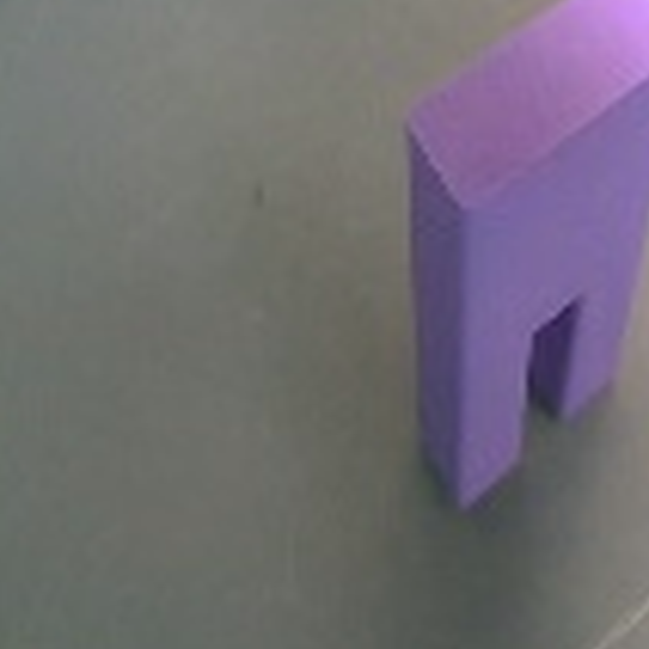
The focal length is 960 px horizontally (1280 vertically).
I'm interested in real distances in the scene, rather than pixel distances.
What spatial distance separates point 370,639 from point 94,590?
0.223ft

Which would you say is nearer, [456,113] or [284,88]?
[456,113]

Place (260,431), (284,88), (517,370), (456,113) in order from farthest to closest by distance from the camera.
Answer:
(284,88) → (260,431) → (517,370) → (456,113)

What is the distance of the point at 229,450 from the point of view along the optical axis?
260mm

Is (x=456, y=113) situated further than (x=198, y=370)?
No

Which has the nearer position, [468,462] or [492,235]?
[492,235]

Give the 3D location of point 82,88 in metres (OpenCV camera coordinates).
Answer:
(-0.077, -0.057, 0.313)

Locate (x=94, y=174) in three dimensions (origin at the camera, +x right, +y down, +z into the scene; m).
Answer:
(-0.069, -0.035, 0.299)

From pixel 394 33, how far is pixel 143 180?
8.7 centimetres

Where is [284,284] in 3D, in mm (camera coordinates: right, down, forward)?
(-11, -9, 277)

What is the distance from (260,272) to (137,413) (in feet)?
0.14

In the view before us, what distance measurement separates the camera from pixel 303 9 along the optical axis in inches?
12.50

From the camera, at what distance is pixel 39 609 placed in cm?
24.9

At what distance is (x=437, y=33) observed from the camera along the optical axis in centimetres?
30.8

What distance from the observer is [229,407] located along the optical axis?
0.27 meters

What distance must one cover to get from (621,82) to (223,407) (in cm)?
13.5

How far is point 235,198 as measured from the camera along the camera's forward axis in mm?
290

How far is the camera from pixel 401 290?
272 mm

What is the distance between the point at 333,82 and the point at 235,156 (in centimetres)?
3.6

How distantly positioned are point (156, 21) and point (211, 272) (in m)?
0.08

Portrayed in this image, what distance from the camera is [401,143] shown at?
11.49 inches

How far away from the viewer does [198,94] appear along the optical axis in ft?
1.01

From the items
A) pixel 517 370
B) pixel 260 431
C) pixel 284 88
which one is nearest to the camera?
pixel 517 370
